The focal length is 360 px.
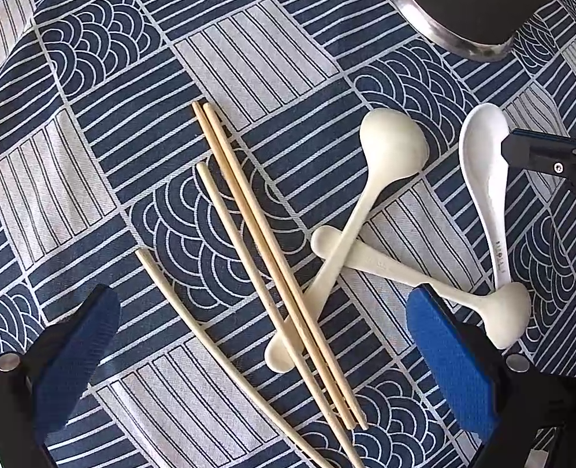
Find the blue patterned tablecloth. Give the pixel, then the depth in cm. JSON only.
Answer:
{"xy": [146, 71], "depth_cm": 18.1}

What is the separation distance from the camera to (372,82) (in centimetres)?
19.7

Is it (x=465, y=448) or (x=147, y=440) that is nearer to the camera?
(x=147, y=440)

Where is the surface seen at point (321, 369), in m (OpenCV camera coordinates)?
(0.017, 0.069, 0.170)

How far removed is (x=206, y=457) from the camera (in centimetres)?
16.7

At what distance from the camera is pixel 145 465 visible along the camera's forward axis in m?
0.162

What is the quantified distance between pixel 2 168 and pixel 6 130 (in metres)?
0.026

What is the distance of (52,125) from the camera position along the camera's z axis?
0.171 metres

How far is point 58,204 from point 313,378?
0.167 metres

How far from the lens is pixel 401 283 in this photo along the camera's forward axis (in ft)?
0.613

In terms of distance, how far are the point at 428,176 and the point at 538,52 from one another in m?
0.179

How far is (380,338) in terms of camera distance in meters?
0.183

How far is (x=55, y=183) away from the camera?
0.169 metres

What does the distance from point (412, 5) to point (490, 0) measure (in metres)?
0.059

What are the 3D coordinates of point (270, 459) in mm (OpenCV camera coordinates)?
(-7, 127, 171)

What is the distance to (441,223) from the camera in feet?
0.633
